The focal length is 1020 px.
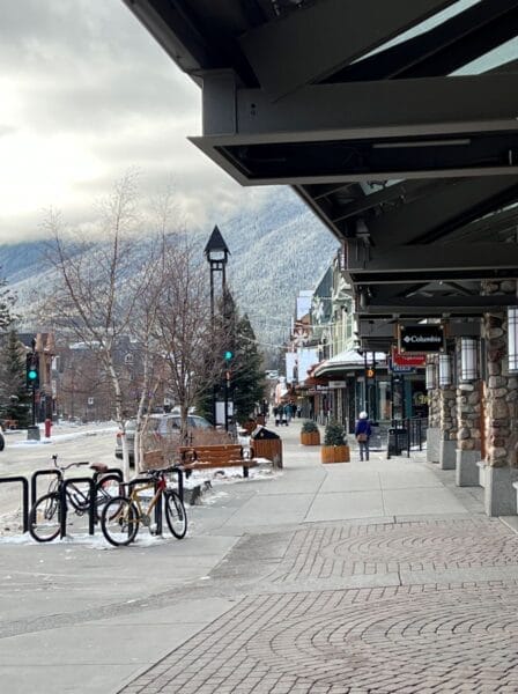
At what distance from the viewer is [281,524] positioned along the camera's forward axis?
1503 cm

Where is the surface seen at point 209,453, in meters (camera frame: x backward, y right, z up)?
(-22.62, -1.09, -2.37)

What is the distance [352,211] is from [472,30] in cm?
384

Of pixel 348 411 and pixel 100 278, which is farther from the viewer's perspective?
pixel 348 411

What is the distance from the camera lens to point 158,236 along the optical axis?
23828 millimetres

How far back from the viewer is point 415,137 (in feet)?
21.1

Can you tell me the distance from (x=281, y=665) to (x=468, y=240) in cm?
909

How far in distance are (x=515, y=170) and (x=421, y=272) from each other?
5138 mm

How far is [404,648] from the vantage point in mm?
7031

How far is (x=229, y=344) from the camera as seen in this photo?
1228 inches

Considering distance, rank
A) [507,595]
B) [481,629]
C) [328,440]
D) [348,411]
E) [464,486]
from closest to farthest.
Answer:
[481,629]
[507,595]
[464,486]
[328,440]
[348,411]

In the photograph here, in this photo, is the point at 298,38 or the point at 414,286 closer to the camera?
the point at 298,38

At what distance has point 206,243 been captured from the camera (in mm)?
30609

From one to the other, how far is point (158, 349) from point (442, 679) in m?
19.1

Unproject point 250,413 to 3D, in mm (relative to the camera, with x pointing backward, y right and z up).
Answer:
(-53062, -451, -3461)

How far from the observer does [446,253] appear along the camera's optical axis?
1146cm

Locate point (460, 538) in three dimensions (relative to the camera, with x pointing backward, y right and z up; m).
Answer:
(-12.78, 2.53, -2.40)

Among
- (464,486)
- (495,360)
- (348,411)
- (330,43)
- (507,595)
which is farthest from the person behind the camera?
(348,411)

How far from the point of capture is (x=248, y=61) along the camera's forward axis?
19.8 ft

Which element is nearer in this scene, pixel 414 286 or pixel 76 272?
pixel 414 286

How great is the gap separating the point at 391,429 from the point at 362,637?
26.2 meters

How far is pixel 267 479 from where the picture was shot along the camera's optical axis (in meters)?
22.9

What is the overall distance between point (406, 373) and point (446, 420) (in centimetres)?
1754
